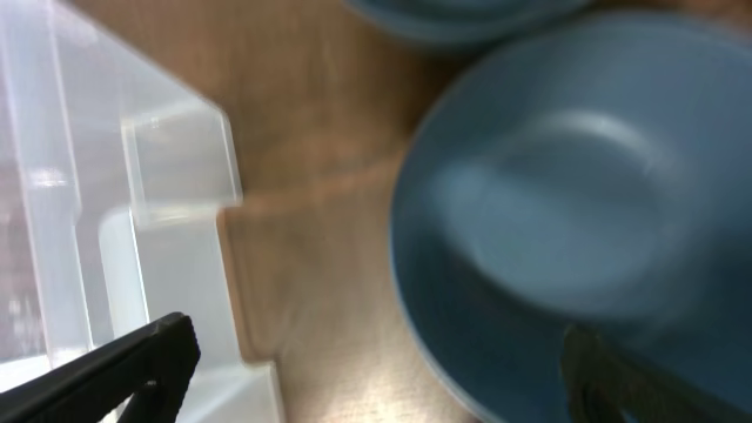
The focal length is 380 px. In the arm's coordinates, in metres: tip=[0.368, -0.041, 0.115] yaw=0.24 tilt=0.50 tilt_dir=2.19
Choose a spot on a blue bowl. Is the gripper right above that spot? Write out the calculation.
Blue bowl: at (572, 201)
Going straight down, the gripper lands at: (402, 302)
Gap right in the image ≈ 0.084 m
Gap up in the image ≈ 0.044 m
Image right, in the arm's axes = (cos(yaw), sin(yaw)) = (cos(0.24), sin(0.24)) = (0.971, 0.238)
Image up, in the arm's axes = (-sin(yaw), cos(yaw)) = (-0.238, 0.971)
Move = gap right · image right + gap up · image up = 0.084 · (0.971, 0.238) + 0.044 · (-0.238, 0.971) = (0.071, 0.063) m
Target = tip + move = (0.368, -0.041) + (0.071, 0.063) = (0.439, 0.022) m
Distance to move = √(0.071² + 0.063²) = 0.095 m
Lined up (within 0.02 m)? 0.095 ≥ 0.02, so no
